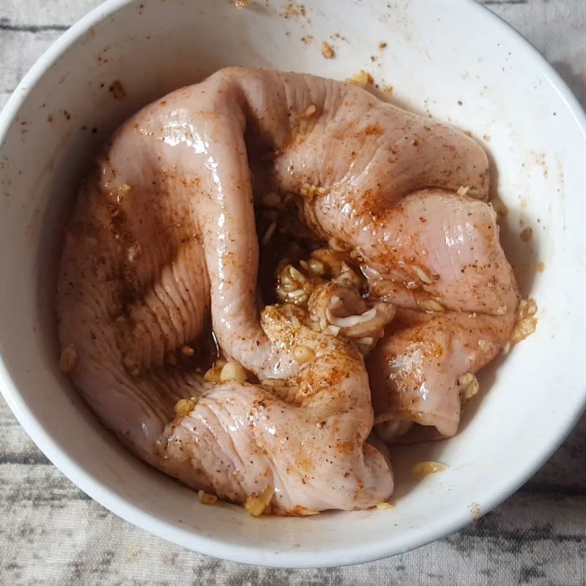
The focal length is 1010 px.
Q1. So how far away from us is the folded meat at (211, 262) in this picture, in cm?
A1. 32.2

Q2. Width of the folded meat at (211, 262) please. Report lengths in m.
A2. 0.140

